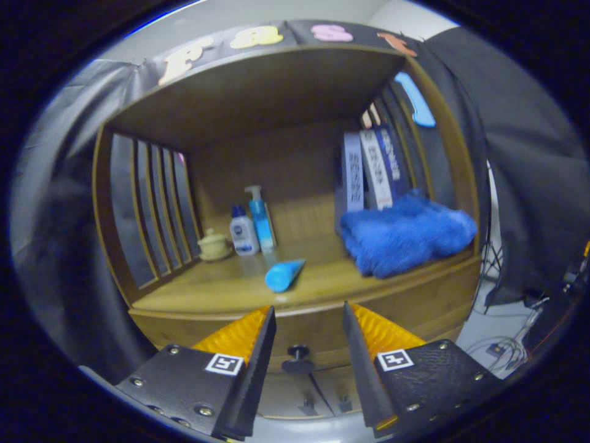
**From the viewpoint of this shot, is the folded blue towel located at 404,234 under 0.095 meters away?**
Nope

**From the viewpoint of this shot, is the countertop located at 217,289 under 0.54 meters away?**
Yep

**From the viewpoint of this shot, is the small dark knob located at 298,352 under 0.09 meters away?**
Nope

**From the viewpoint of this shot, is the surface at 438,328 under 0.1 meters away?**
Nope

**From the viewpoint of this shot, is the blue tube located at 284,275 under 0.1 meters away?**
Nope

